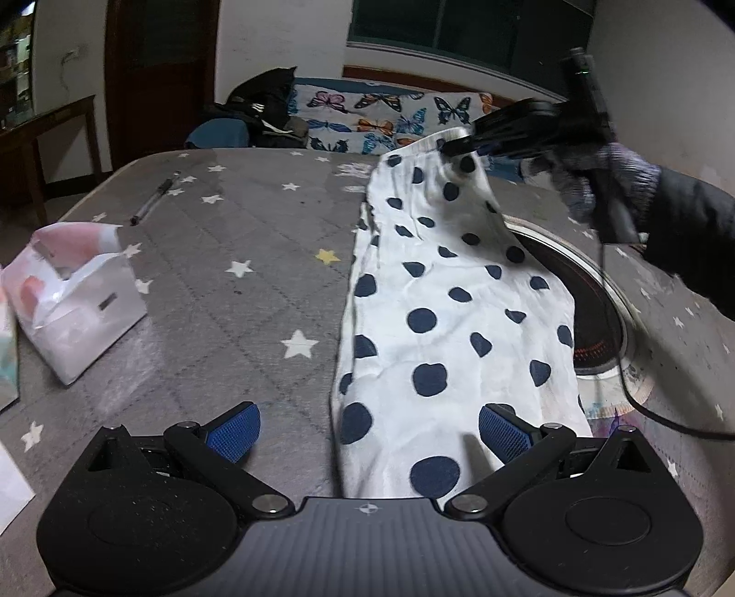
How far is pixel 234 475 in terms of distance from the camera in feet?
0.220

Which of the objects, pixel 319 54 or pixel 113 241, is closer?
pixel 113 241

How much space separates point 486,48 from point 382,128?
1513 mm

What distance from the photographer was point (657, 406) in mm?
212

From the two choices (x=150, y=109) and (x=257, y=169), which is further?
(x=150, y=109)

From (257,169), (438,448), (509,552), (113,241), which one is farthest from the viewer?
(257,169)

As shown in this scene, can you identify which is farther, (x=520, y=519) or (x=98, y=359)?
(x=98, y=359)

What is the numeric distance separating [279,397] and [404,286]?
12.5cm

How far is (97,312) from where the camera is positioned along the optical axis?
164 millimetres

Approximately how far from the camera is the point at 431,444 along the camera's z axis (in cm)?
14.5

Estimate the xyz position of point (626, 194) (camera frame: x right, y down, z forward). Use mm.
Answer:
(223, -112, 221)

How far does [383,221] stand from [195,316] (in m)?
0.193

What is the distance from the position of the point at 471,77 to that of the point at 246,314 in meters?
2.612

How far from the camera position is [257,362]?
0.197m

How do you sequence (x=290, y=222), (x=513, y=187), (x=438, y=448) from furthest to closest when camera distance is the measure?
(x=513, y=187), (x=290, y=222), (x=438, y=448)

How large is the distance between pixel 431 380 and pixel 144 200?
1.285 feet

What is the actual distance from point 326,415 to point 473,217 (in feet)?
0.890

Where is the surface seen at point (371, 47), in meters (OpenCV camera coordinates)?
(0.006, -1.921, 1.823)

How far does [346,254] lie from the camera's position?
0.965 feet

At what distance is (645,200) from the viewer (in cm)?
20.9

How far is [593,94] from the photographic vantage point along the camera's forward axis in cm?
19.6

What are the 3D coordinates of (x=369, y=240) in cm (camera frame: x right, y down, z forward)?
(-0.1, -7.5, 30.9)

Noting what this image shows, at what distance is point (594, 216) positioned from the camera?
9.58 inches
